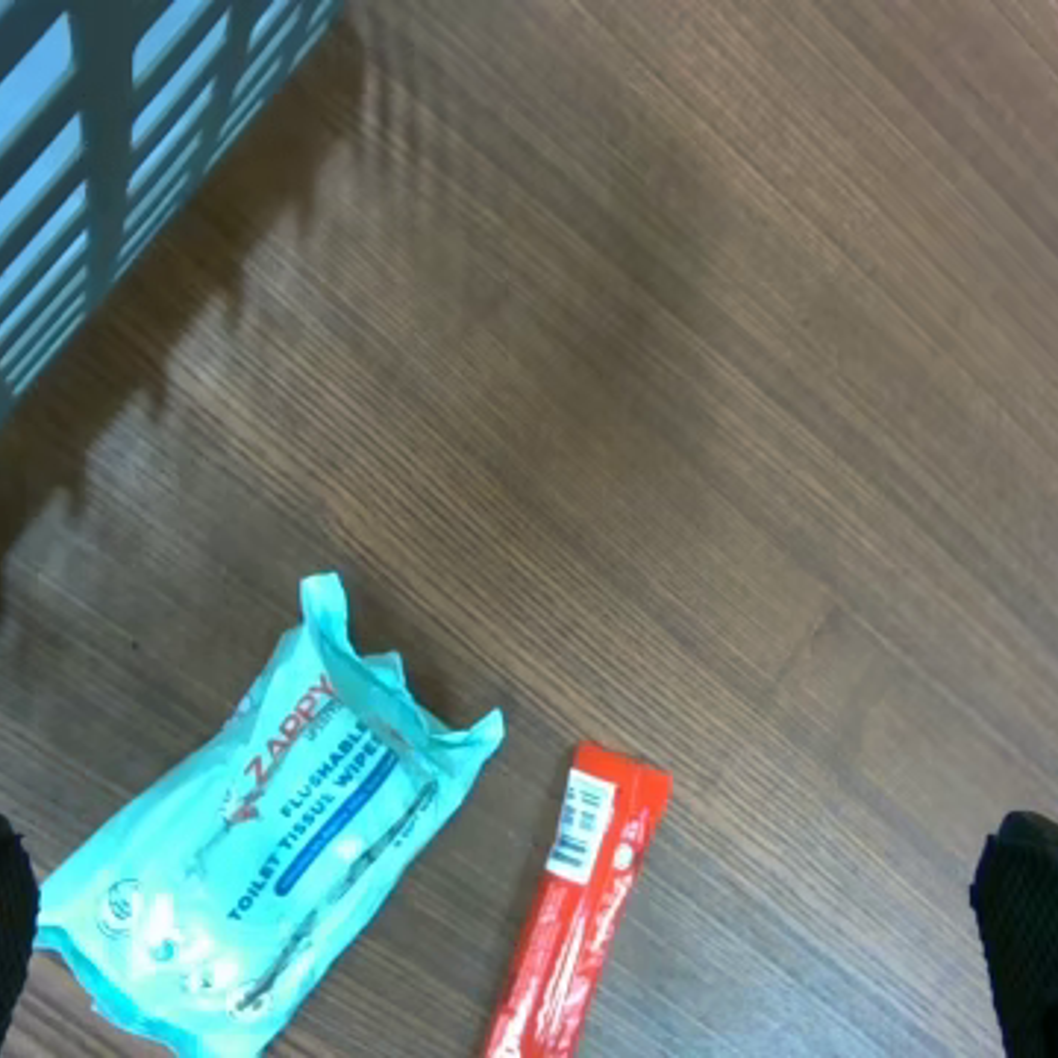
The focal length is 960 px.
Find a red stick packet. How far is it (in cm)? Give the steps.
Position in the image: (615, 789)
Edge pixels: (537, 899), (615, 925)
Size in the image = √((615 - 537)² + (925 - 899)²) = 82 px
Physical size ≈ 2.7 cm
Distance from the camera = focal length × physical size / size in the image = 960 × 2.7 / 82 = 31.6 cm
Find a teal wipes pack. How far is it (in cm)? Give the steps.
Position in the image: (204, 909)
Edge pixels: (182, 764), (369, 921)
Size in the image = √((369 - 182)² + (921 - 764)²) = 244 px
Physical size ≈ 6.8 cm
Distance from the camera = focal length × physical size / size in the image = 960 × 6.8 / 244 = 26.8 cm
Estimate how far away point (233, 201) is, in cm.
28.9
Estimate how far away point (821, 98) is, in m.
0.363
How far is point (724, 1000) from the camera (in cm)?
32.7
